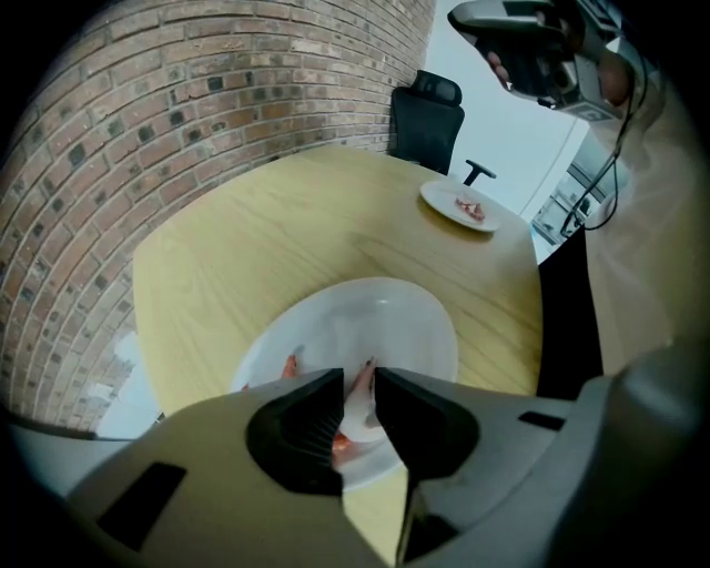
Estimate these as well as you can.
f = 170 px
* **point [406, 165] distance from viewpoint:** 35.2 cm.
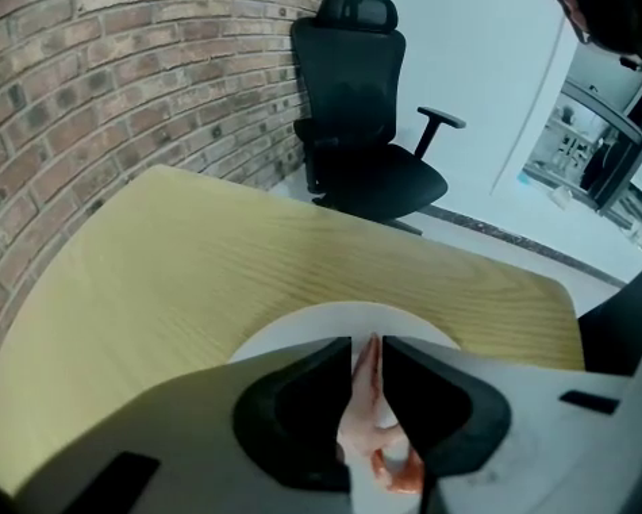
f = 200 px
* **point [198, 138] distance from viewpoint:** 50.8 cm.
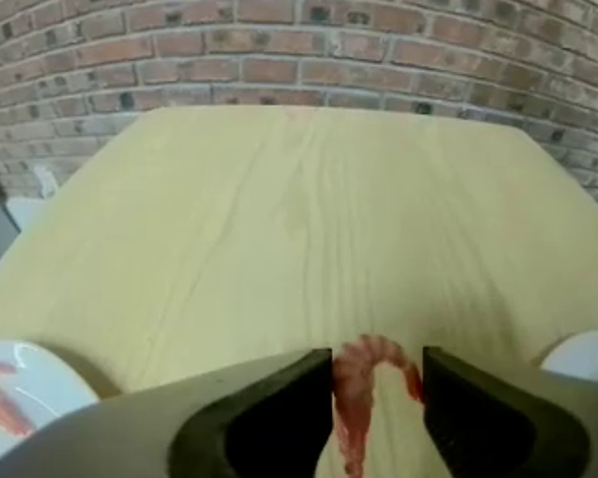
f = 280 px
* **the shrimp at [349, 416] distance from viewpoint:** 10.1 cm.
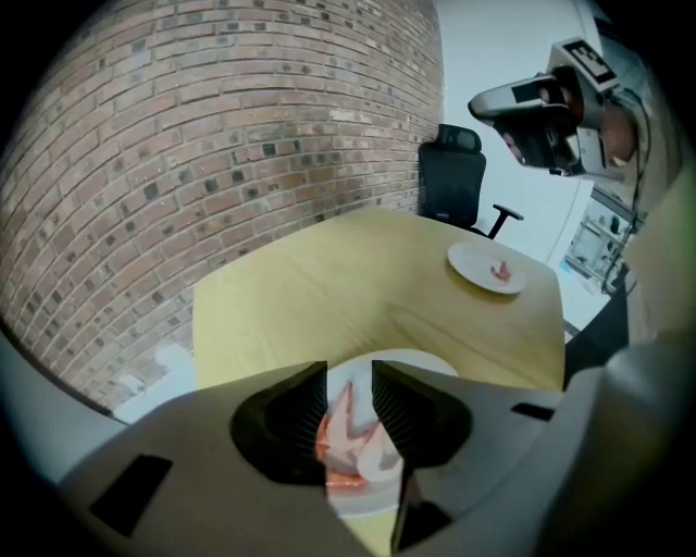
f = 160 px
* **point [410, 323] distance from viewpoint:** 19.0 cm.
